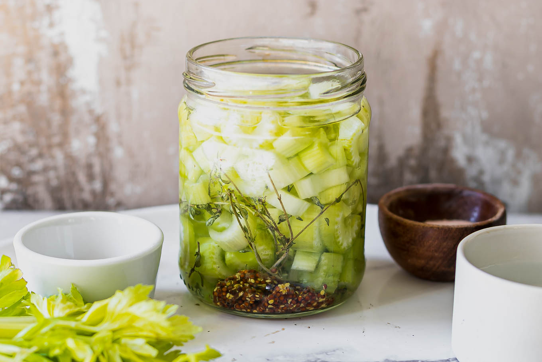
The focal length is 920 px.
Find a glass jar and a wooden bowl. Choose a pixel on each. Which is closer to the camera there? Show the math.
Glass jar: at (272, 174), depth: about 39.8 cm
Wooden bowl: at (440, 229), depth: about 44.0 cm
Depths: 39.8 < 44.0
Closer: glass jar
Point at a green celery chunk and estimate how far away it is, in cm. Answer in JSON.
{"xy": [321, 182], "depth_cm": 40.4}
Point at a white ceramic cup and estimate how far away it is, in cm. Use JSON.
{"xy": [89, 253], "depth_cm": 43.8}
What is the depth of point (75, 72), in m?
0.569
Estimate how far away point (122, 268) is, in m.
0.397
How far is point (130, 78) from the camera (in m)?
0.567
